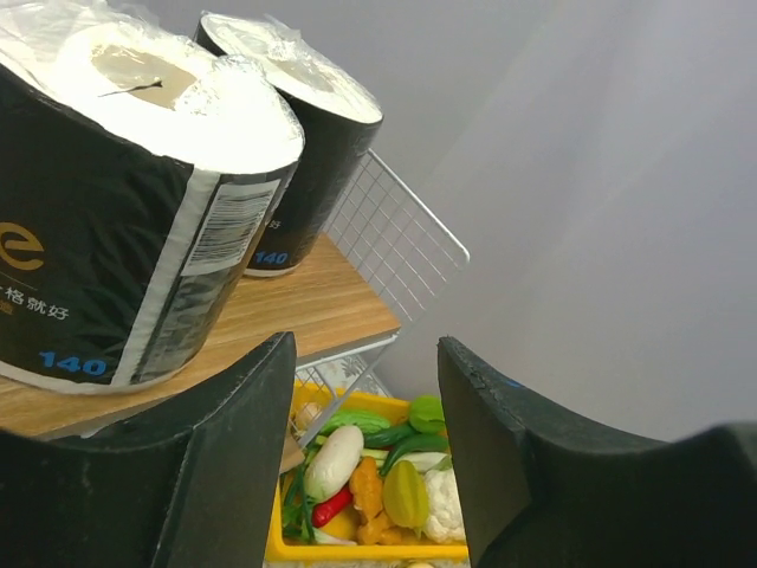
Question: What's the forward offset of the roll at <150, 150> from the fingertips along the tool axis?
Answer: In the gripper's forward direction, the gap from the tips to the roll at <150, 150> measures 19 millimeters.

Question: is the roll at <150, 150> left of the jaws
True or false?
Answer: true

